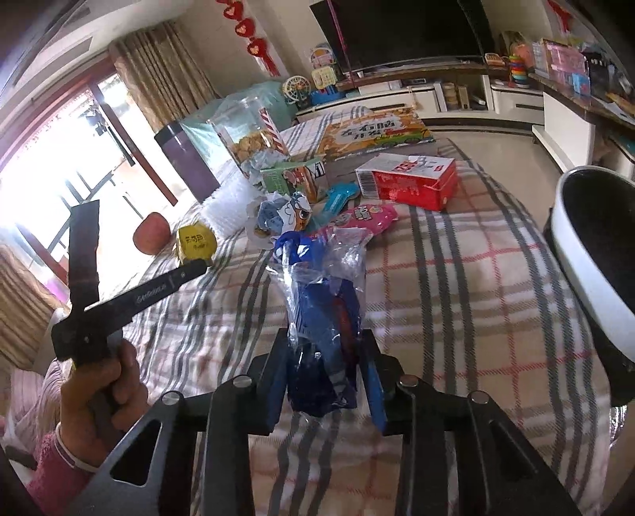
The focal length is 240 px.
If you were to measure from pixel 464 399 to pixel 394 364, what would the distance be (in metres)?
0.03

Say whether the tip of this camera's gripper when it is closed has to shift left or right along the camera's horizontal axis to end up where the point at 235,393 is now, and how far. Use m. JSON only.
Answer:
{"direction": "left", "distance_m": 0.029}

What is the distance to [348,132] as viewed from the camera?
32.9cm

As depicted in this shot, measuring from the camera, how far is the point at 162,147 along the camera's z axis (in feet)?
1.20

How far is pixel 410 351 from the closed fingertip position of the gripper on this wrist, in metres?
0.05

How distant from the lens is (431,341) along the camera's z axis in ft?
0.43

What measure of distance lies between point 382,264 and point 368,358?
0.317 ft

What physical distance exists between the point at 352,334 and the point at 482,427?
69 millimetres

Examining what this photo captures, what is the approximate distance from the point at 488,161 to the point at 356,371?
1.38m

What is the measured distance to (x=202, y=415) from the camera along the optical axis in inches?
2.45

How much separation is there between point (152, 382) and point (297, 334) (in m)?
0.22

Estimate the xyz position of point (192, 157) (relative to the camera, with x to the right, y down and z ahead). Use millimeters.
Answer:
(-261, -230, 403)

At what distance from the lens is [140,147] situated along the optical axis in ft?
5.47

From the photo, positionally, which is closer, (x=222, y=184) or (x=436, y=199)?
(x=436, y=199)

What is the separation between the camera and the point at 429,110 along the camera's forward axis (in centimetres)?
127.6

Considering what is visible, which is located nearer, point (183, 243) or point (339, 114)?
point (183, 243)

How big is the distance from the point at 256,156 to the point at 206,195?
0.628 ft

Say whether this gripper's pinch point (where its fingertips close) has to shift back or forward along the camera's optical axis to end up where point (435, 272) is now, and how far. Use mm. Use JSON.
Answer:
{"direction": "forward", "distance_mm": 24}

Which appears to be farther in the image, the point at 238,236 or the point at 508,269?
the point at 238,236

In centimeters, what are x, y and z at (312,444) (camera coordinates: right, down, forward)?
(-0.5, 9.6, 11.1)

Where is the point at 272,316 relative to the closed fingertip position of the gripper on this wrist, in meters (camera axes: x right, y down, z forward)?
(-0.041, -0.001, 0.062)

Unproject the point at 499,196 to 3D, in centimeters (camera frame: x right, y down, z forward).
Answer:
(15.6, -6.7, 16.7)

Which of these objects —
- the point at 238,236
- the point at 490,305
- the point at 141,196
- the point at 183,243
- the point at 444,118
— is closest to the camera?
the point at 490,305

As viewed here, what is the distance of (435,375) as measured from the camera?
11.7 cm

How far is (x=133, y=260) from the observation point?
0.50 metres

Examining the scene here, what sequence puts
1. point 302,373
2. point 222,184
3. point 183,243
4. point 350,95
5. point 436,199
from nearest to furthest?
point 302,373 → point 436,199 → point 183,243 → point 222,184 → point 350,95

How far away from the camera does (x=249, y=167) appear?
1.113ft
